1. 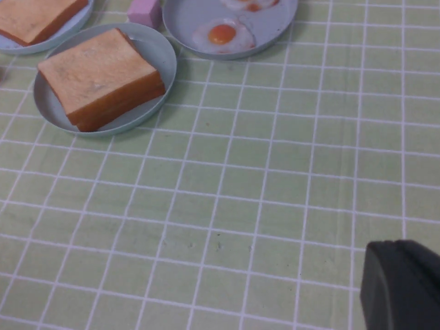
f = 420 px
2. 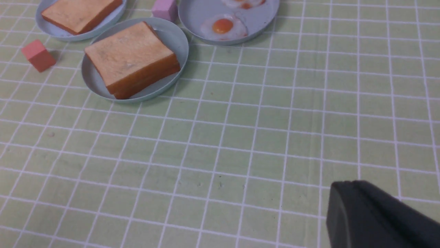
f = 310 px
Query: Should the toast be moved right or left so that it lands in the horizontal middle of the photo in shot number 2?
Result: right
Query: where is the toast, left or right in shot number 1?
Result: left
